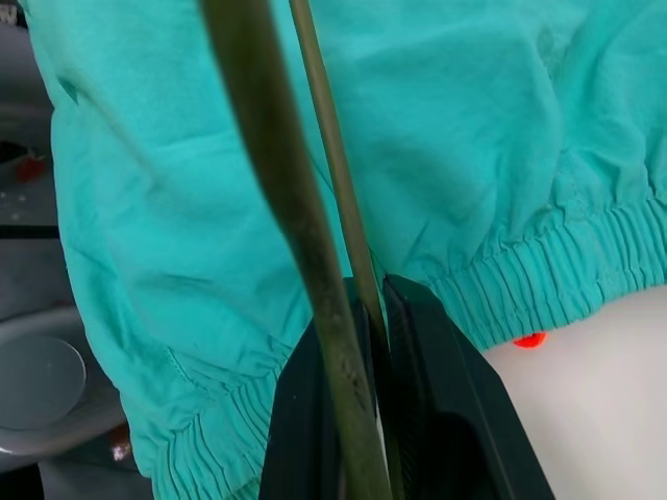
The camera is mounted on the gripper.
the surface at (x=154, y=145) depth (from camera): 117 mm.
the surface at (x=463, y=76) depth (from camera): 110 mm.
the surface at (x=422, y=153) depth value: 108 mm.
